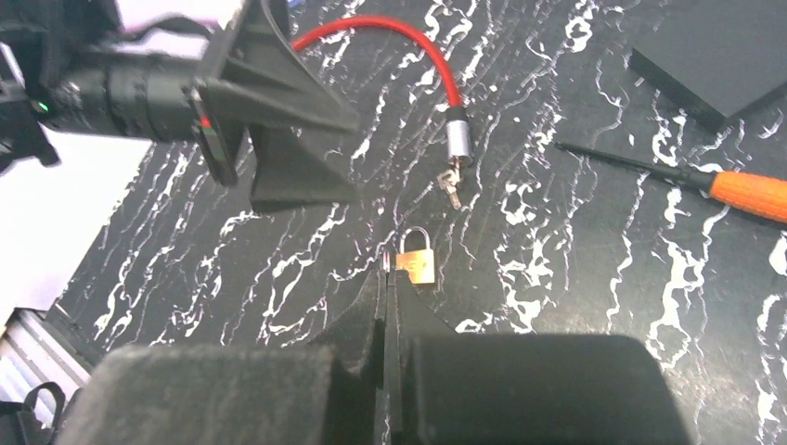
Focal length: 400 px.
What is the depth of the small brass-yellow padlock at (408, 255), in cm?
37.8
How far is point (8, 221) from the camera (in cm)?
56.1
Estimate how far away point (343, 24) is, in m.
0.541
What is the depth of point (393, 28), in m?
0.503
